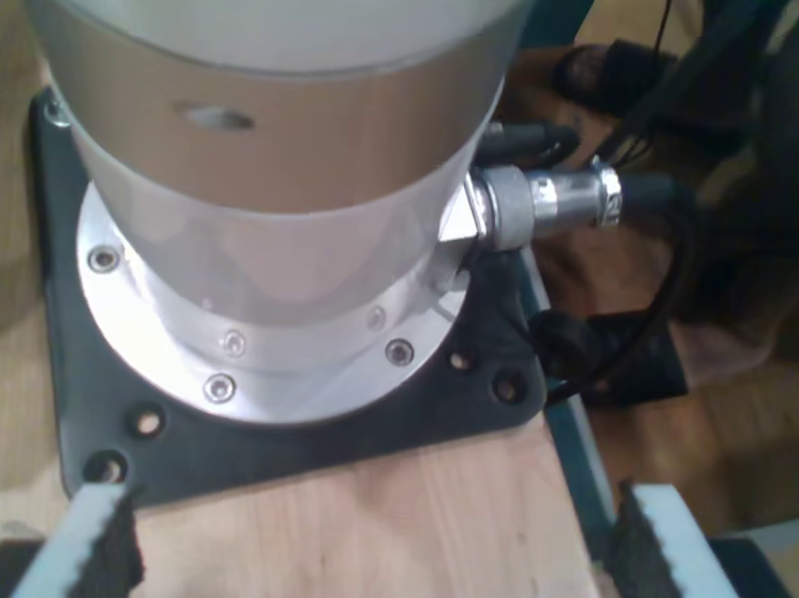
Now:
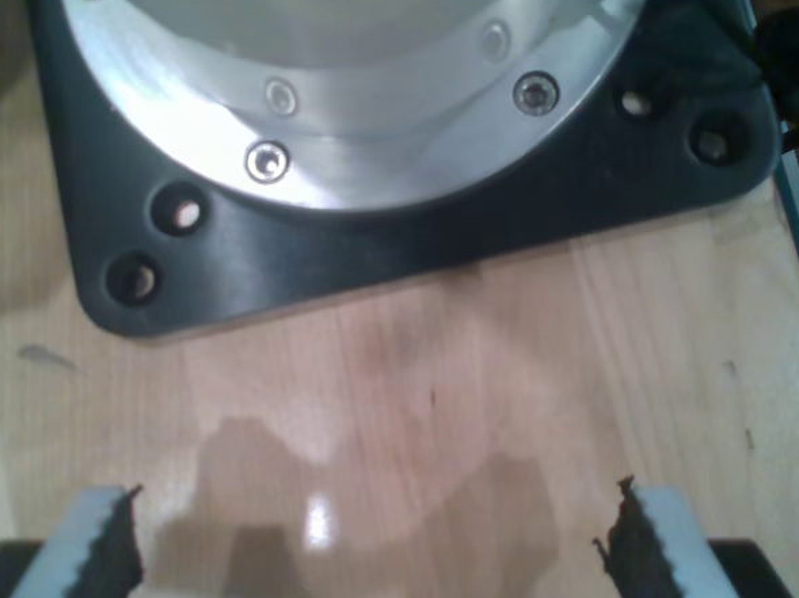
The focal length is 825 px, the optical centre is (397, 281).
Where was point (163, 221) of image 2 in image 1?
[131, 428]
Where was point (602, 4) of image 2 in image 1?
[439, 302]
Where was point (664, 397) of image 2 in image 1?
[479, 560]
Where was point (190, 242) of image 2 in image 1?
[151, 443]
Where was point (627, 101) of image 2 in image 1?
[453, 359]
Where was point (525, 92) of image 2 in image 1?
[392, 351]
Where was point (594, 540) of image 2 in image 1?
out of view
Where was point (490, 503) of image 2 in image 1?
out of view
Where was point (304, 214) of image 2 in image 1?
[241, 425]
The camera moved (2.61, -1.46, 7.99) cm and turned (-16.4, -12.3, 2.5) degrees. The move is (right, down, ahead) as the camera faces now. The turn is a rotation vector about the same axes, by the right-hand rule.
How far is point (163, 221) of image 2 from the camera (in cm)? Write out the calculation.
In image 1: (131, 428)
Lens distortion: small
Corrected for the turn = (131, 428) rotated by (16.4, 12.3, -2.5) degrees = (321, 195)
Shift in x = 321 - 163 = 158 px
Pixels from centre = 321 - 397 = -76 px
Depth = (focal length × move right - pixels from centre × move ahead) / shift = (825 × 2.61 - (-76) × 7.99) / 158 = (2153.25 - (-607.24)) / 158 = 2760.49 / 158 = 17.5 cm
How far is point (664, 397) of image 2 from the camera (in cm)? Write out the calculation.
In image 1: (479, 560)
Lens distortion: small
Corrected for the turn = (479, 560) rotated by (16.4, 12.3, -2.5) degrees = (663, 312)
Shift in y = 312 - 397 = -85 px
Pixels from centre = 312 - 281 = 31 px
Depth = (focal length × move down - pixels from centre × move ahead) / shift = (825 × (-1.46) - 31 × 7.99) / (-85) = (-1204.5 - 247.69) / (-85) = -1452.19 / (-85) = 17.1 cm
